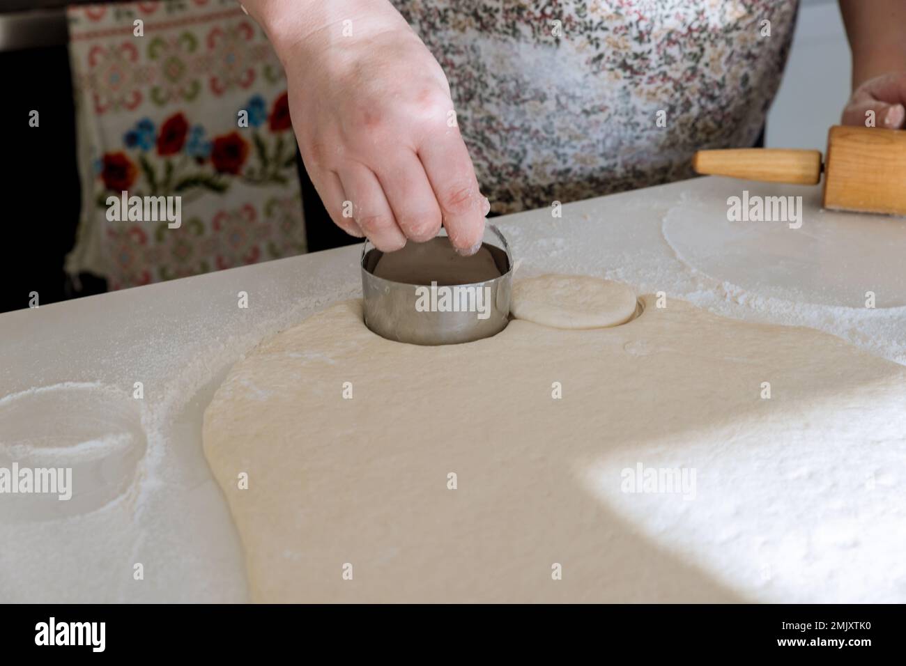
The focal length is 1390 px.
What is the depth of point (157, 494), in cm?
71.2
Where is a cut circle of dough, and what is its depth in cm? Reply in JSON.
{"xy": [573, 301], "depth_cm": 86.4}
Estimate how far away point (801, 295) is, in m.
0.891
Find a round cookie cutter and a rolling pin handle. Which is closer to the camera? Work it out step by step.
Round cookie cutter: pixel (438, 298), depth: about 80.8 cm
Rolling pin handle: pixel (761, 165), depth: about 99.5 cm
Comparison: 80.8 < 99.5
Closer: round cookie cutter
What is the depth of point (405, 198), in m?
0.778
